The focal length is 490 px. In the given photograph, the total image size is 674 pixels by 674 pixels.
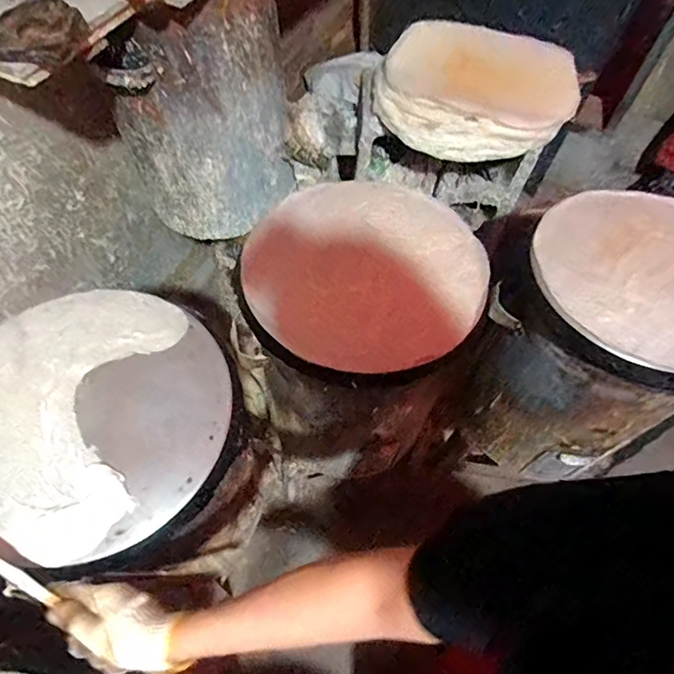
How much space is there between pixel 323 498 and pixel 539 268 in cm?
86.6

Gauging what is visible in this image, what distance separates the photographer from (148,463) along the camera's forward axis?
0.579m

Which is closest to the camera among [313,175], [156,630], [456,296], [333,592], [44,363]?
[333,592]

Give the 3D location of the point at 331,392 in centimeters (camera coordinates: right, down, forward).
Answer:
(-0.9, 8.8, 75.0)

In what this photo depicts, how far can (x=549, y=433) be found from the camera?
96.3cm

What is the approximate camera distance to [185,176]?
41.80 inches

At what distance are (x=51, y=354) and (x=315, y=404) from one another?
0.401 m

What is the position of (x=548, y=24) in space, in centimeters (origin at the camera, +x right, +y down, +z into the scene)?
(66.7, -98.0, 165.7)

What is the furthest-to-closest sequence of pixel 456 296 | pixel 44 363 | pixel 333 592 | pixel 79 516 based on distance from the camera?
pixel 456 296, pixel 44 363, pixel 79 516, pixel 333 592

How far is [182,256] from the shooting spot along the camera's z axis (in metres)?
1.601

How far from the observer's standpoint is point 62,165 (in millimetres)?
1112

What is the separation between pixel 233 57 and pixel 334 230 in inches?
15.64

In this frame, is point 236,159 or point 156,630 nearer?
point 156,630

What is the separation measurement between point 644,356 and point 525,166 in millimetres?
594

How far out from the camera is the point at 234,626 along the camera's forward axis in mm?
420

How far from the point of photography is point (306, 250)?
787 mm

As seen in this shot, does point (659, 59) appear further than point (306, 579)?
Yes

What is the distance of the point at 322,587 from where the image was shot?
41.1 cm

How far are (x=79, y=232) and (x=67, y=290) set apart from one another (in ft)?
0.486

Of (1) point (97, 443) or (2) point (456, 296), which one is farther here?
(2) point (456, 296)

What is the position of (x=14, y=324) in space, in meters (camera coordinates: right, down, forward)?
(-0.462, -0.016, 0.688)

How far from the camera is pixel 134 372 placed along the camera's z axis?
2.124ft

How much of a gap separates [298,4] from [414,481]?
1664 mm
